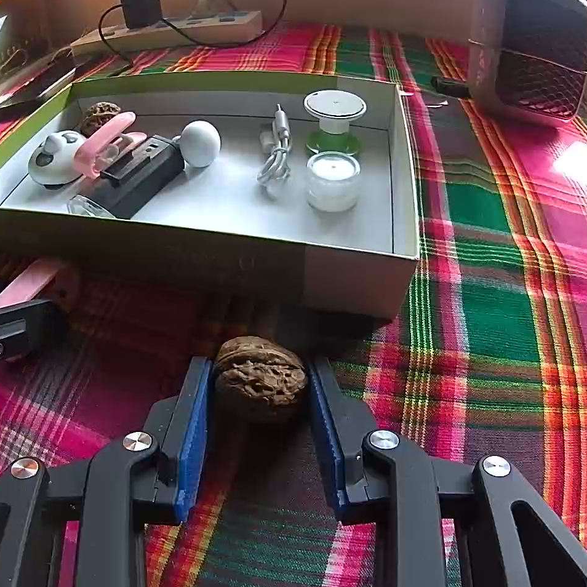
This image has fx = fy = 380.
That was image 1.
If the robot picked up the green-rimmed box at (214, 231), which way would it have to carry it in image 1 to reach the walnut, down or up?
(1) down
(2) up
1

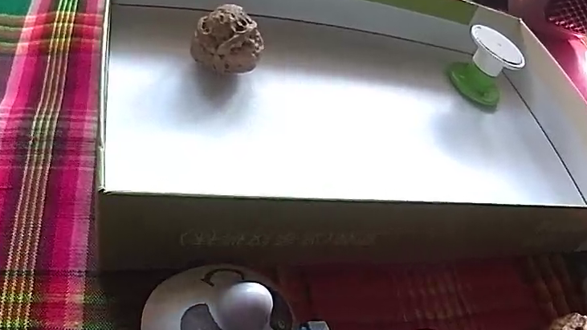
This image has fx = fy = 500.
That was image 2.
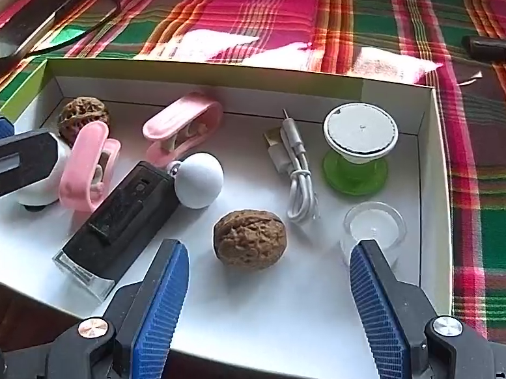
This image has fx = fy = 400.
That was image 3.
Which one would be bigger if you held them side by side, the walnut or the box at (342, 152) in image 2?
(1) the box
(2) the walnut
1

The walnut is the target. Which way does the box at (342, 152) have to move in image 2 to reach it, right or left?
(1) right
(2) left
2

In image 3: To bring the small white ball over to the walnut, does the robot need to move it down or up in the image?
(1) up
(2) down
2

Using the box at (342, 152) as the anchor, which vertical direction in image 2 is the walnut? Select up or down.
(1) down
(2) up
2

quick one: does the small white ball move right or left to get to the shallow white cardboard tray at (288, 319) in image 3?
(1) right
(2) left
1

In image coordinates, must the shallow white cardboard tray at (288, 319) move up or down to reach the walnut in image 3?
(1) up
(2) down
1

